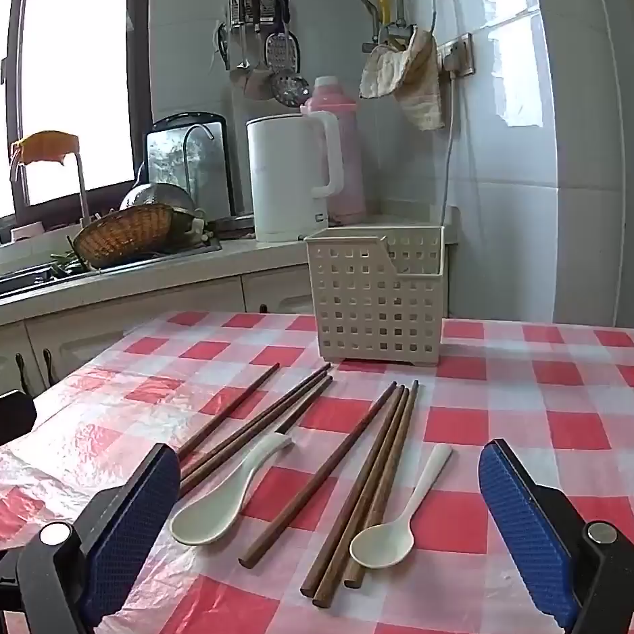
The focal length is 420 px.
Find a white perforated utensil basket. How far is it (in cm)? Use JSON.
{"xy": [375, 280], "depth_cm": 44.6}
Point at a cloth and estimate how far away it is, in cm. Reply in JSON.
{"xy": [409, 73], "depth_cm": 73.4}
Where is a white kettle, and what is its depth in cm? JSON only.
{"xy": [288, 186], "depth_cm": 75.9}
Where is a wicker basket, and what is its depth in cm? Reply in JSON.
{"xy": [127, 234], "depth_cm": 71.4}
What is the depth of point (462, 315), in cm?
90.3
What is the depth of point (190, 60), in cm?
101.6
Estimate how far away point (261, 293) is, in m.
0.798
